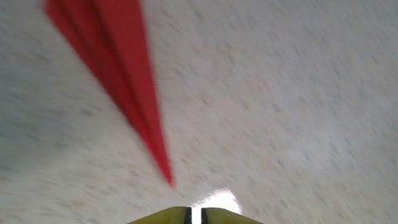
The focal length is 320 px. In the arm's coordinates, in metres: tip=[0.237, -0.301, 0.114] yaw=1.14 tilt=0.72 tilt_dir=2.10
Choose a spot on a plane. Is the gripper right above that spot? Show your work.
Plane: pixel (106, 30)
Spot straight below the gripper: (115, 178)
Gap right in the picture ≈ -0.010 m
Gap up in the picture ≈ 0.086 m
Picture right, in the arm's axes = (cos(yaw), sin(yaw)) = (cos(1.14), sin(1.14)) = (0.418, 0.909)
Picture up, in the arm's axes = (-sin(yaw), cos(yaw)) = (-0.909, 0.418)
Move = gap right × picture right + gap up × picture up = -0.010 × (0.418, 0.909) + 0.086 × (-0.909, 0.418) = (-0.082, 0.027) m
New position = tip + move = (0.237, -0.301) + (-0.082, 0.027) = (0.155, -0.274) m
Distance to move = √((-0.082)² + 0.027²) = 0.086 m
Lined up (within 0.02 m)? 0.086 ≥ 0.02, so no
